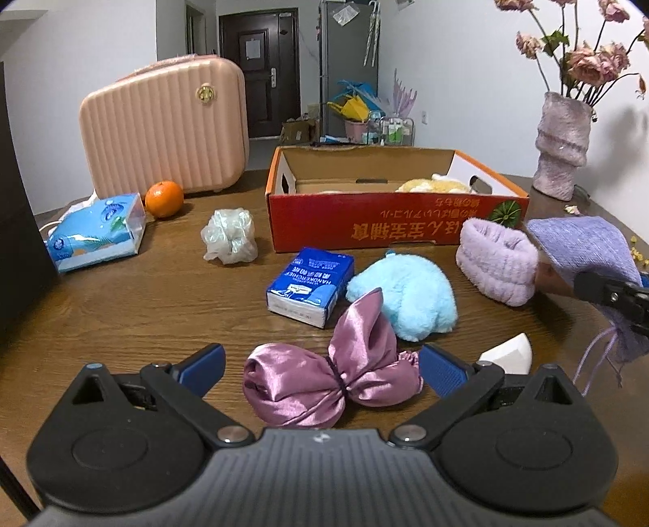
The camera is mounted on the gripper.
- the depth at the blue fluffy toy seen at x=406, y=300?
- About 22.9 centimetres.
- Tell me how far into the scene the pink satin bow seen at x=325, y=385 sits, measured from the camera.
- About 16.1 centimetres.
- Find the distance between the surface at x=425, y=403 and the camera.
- About 18.7 centimetres.
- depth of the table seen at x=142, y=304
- About 26.8 centimetres.
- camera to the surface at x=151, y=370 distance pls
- About 8.4 centimetres.
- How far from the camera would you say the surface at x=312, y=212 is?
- About 30.8 centimetres.
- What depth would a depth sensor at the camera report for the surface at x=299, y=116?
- About 427.7 centimetres.
